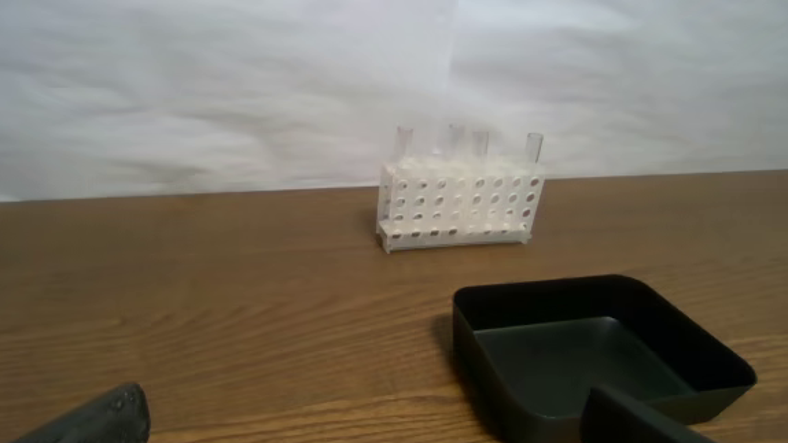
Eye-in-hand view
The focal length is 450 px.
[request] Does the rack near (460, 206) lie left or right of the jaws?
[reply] right
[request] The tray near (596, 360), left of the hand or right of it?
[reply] right
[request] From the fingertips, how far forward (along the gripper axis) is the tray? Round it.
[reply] approximately 22 cm
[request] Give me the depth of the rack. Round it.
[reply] approximately 49 cm
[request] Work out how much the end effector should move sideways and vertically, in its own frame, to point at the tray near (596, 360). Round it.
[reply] 18 cm right; 17 cm down
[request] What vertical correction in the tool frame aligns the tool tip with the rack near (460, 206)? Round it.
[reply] 10 cm down
